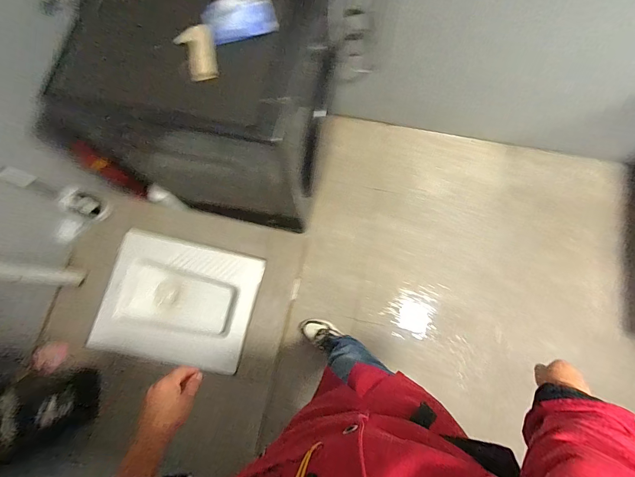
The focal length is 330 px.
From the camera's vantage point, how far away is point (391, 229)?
1.54 m

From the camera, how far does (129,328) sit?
4.444ft

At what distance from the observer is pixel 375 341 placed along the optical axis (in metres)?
1.39

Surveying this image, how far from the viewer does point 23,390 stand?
3.615ft

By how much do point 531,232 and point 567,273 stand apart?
237mm

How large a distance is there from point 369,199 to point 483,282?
2.084ft

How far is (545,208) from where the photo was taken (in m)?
1.45

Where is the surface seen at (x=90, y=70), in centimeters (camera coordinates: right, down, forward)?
(-62.5, -46.4, 91.3)

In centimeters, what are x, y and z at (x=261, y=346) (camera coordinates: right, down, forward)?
(-21.0, 40.9, 127.0)

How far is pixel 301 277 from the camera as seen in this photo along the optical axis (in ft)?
4.78

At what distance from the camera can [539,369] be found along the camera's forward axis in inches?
24.55

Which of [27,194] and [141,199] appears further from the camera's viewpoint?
[141,199]

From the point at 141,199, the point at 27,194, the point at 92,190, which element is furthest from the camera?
the point at 141,199

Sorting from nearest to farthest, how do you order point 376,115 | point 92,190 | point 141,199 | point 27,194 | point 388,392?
point 388,392
point 27,194
point 92,190
point 141,199
point 376,115

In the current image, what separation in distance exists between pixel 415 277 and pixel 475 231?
1.196 feet

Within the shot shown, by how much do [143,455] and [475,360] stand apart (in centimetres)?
130.1

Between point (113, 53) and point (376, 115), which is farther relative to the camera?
point (376, 115)

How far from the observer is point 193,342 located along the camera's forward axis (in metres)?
1.31

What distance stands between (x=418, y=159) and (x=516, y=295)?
76.8 centimetres

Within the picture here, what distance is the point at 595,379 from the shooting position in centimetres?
144.4

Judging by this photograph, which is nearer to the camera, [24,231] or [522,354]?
[24,231]

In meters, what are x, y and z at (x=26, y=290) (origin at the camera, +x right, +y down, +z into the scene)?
(-0.998, 0.176, 1.159)

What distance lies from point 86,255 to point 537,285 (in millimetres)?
1938
